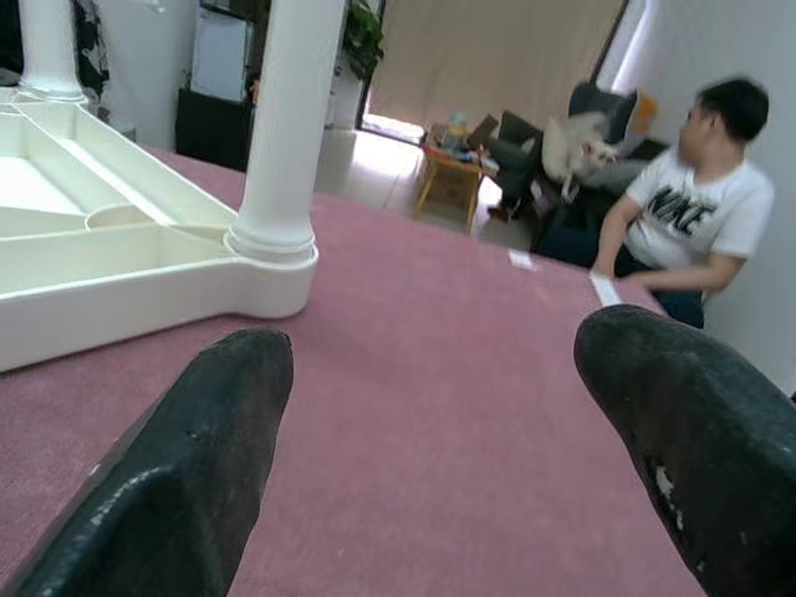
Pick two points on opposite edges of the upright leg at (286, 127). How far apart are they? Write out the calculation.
True size ≈ 4.1 cm
Edges: (254, 123), (323, 133)
Apparent size = √((323 − 254)² + (133 − 123)²) = 70 px
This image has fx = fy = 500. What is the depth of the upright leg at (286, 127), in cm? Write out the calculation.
Depth = focal length × true size / apparent size = 500 × 4.1 / 70 = 29.3 cm
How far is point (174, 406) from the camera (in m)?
0.07
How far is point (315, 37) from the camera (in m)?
0.27
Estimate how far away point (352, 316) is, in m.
0.42
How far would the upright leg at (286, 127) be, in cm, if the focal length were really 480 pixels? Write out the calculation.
Depth = focal length × true size / apparent size = 480 × 4.1 / 70 = 28.1 cm
